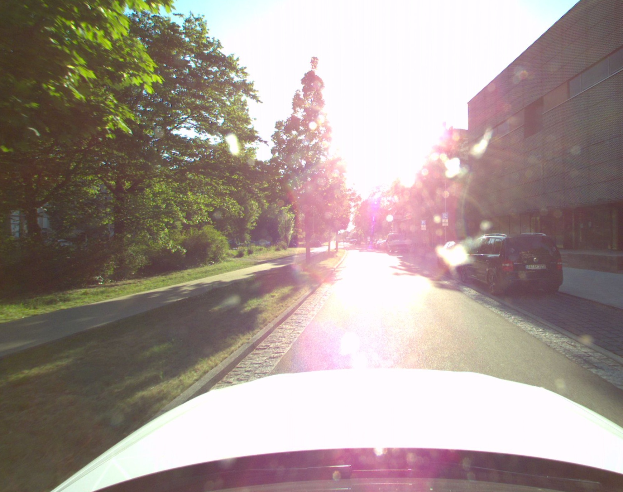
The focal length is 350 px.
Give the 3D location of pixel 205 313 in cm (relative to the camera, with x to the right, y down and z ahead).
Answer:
(-226, 147, 824)

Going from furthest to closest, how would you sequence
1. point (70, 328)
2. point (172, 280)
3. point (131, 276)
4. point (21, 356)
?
point (172, 280) → point (131, 276) → point (70, 328) → point (21, 356)

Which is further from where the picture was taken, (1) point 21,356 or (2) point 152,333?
(2) point 152,333

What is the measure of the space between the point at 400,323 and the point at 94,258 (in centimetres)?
978

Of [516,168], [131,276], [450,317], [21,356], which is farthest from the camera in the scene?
[516,168]

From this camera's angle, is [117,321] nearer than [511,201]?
Yes

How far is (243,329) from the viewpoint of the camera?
6.91 meters

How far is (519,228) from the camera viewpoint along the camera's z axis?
25.8m

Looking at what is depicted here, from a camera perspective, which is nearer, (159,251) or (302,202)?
(159,251)

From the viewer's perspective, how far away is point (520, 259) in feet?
26.6

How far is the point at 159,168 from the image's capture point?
29.1 ft

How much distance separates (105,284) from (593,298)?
14.5m

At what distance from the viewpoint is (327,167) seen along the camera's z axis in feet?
55.3

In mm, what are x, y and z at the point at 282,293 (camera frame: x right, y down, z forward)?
(-775, 1408, 10938)

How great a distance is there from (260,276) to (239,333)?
9239mm

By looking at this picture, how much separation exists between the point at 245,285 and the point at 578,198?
1933 centimetres

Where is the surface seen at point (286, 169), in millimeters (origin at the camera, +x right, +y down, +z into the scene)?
(-1064, -3638, 16960)

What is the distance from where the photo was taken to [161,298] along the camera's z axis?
10601 millimetres

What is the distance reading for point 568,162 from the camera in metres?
19.1

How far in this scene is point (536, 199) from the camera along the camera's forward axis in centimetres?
2235

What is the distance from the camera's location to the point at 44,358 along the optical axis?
227 inches

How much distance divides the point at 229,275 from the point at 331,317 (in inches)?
374

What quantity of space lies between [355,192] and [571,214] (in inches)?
606
